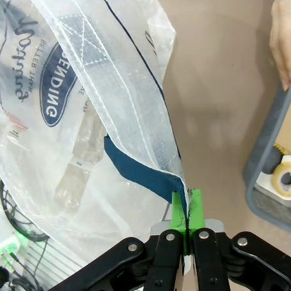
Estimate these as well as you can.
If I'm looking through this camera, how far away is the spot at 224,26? 34.5 centimeters
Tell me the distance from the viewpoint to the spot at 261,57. 32.5 centimeters
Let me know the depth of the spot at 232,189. 32.8 centimeters
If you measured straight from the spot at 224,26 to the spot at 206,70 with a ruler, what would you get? 8.9 centimeters
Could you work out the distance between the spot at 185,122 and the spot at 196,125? 1.6 centimeters
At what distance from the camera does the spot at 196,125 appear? 34.8 centimeters
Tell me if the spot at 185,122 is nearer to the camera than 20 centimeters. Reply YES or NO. NO
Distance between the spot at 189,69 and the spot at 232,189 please 19.7 centimeters
